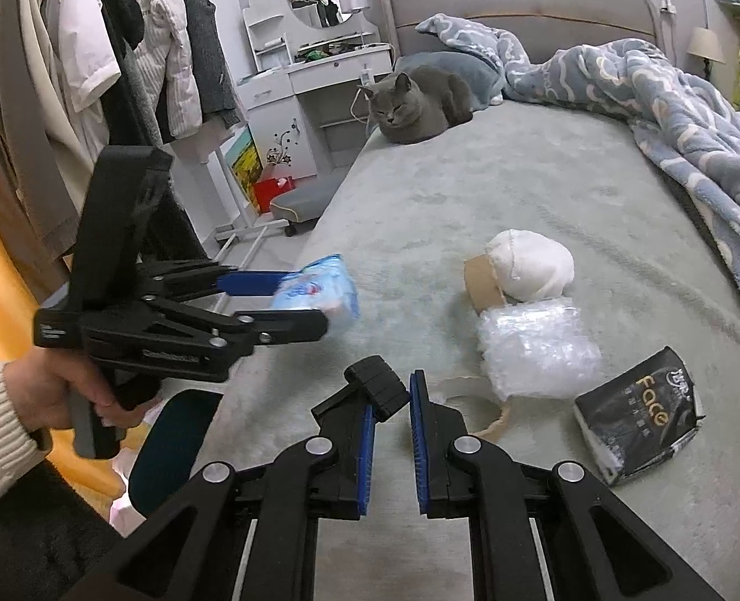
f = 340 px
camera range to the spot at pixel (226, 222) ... 140.6 cm
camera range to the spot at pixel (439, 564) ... 12.0 cm
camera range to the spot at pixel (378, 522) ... 14.3 cm
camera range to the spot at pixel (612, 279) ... 22.6 cm
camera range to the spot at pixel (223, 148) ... 131.2 cm
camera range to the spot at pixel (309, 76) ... 130.7 cm
